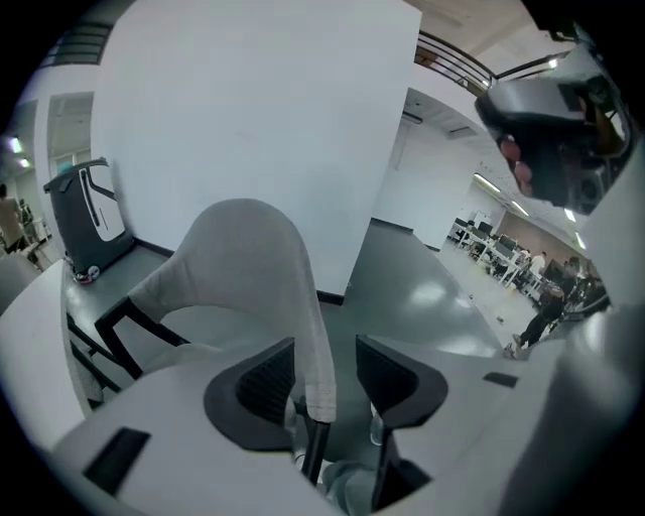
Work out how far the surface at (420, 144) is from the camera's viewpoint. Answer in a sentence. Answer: In camera coordinates, the surface at (420, 144) has a depth of 2.34 m.
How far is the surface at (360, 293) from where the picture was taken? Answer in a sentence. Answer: Along the camera's viewing axis, the surface at (360, 293) is 1.28 m out.
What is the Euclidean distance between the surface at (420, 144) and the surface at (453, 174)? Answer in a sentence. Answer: The estimated distance from the surface at (453, 174) to the surface at (420, 144) is 1.05 m.
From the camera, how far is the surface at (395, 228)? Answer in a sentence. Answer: The surface at (395, 228) sits 3.31 m from the camera.
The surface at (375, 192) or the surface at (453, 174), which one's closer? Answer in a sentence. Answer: Between the surface at (453, 174) and the surface at (375, 192), the one closer to the camera is the surface at (375, 192).
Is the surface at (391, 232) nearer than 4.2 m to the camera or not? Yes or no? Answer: Yes.
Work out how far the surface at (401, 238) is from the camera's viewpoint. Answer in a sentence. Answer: The surface at (401, 238) is at a depth of 2.83 m.
